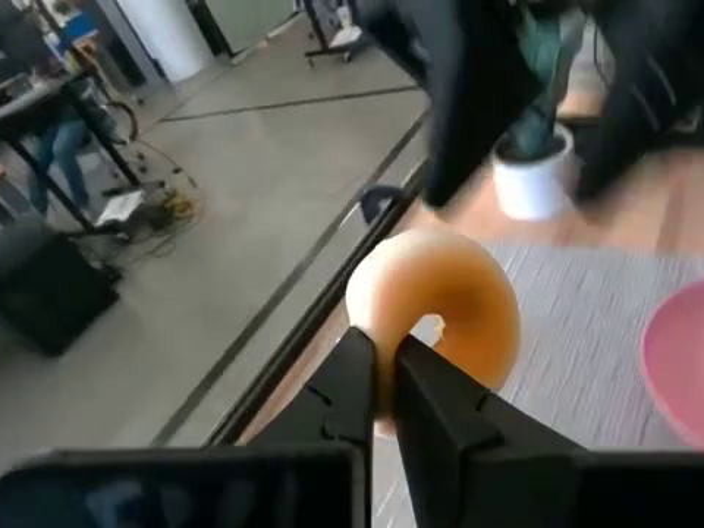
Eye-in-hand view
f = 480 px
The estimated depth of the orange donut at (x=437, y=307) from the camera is 0.1 m.
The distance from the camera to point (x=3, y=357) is 2.7 m.
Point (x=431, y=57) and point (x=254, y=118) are 4.4 m apart.
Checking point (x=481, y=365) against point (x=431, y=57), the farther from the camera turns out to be point (x=431, y=57).
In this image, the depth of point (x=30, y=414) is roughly 2.2 m.
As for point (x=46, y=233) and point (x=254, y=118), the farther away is point (x=254, y=118).
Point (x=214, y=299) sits 2.3 m from the camera.
